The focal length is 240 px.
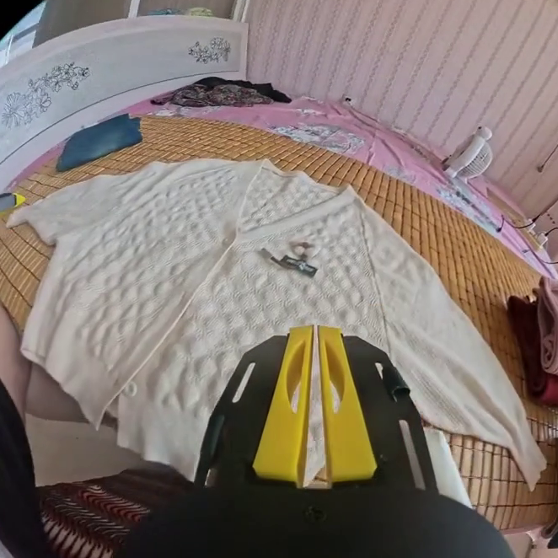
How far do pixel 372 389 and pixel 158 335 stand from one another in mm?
219

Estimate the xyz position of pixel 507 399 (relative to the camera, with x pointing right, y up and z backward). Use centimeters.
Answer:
(33.5, -16.2, -20.7)

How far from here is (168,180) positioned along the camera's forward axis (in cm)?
41.6

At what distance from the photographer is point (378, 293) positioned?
29.6cm

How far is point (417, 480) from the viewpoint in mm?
39

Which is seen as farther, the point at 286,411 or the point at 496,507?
the point at 496,507

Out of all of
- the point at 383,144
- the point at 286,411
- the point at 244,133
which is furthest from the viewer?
the point at 383,144

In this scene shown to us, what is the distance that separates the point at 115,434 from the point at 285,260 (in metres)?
0.277

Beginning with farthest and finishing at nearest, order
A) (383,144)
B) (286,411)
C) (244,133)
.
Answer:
1. (383,144)
2. (244,133)
3. (286,411)

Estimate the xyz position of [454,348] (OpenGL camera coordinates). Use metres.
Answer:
(0.240, -0.087, -0.255)

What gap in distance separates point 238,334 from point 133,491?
0.619ft

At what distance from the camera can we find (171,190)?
0.396 metres

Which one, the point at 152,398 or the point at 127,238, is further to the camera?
the point at 127,238

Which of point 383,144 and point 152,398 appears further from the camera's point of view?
point 383,144

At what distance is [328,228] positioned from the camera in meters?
0.378

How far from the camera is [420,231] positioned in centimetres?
43.9

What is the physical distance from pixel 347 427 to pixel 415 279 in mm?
329

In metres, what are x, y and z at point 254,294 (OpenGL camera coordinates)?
(-0.027, -0.017, -0.269)

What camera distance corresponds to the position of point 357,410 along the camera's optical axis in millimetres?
64

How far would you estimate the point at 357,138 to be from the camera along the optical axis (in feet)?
2.652

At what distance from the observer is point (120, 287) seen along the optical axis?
256mm

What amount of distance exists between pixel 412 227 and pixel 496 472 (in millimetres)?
463

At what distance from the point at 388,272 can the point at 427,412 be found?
0.665ft
